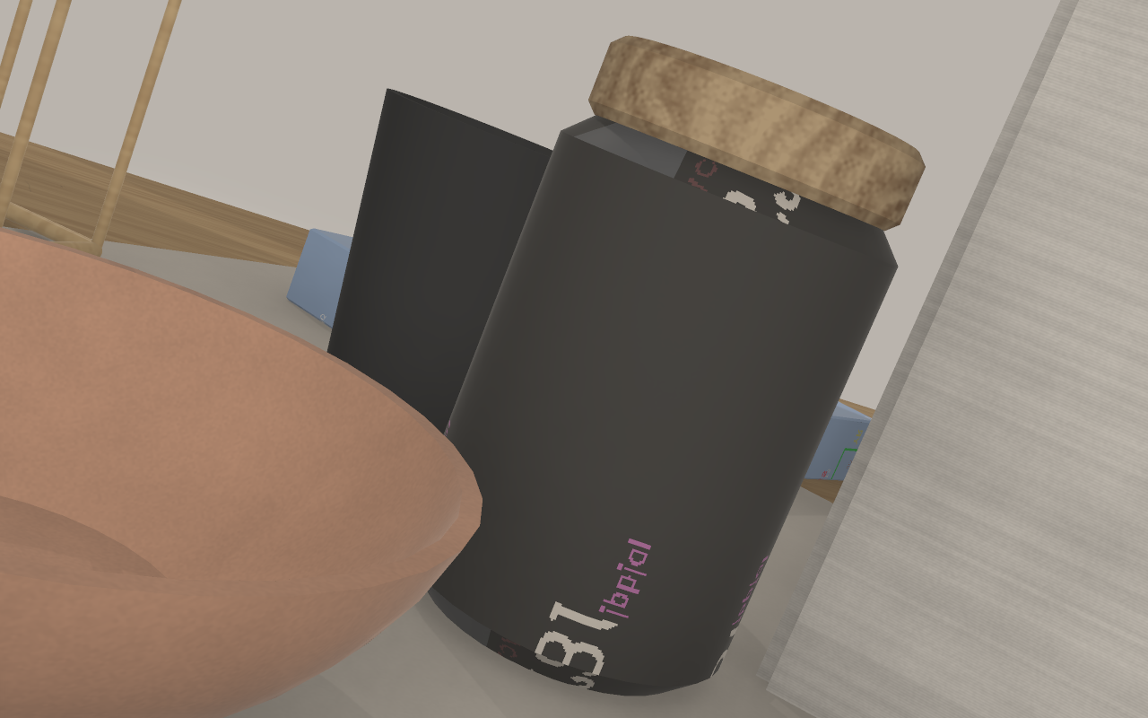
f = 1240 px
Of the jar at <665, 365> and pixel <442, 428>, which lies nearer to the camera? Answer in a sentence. The closer one is the jar at <665, 365>.
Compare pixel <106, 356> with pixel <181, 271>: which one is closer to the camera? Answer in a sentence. Pixel <106, 356> is in front.
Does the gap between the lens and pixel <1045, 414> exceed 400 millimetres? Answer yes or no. No.
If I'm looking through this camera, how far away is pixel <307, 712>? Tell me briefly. Approximately 179 millimetres.
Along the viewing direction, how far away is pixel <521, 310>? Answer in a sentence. Pixel <521, 310> sits about 218 millimetres away.
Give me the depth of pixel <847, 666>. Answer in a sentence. That's 248 millimetres.
